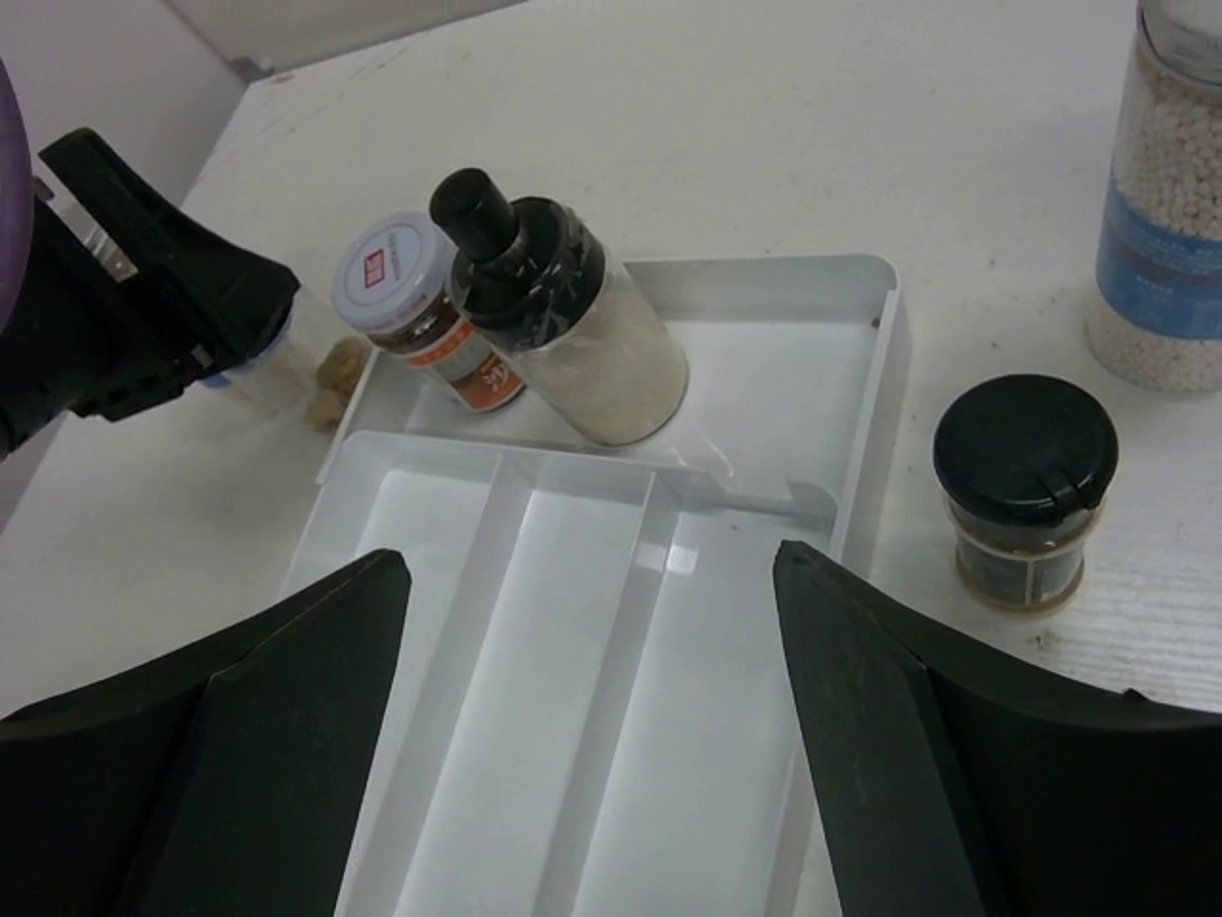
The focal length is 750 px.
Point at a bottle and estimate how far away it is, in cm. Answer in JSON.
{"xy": [562, 310], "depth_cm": 28.0}
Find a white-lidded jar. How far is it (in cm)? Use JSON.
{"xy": [392, 276], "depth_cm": 33.7}
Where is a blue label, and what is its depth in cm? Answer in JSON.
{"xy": [1159, 276], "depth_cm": 22.1}
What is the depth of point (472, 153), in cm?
52.2
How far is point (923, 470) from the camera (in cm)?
29.7
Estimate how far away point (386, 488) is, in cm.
41.6
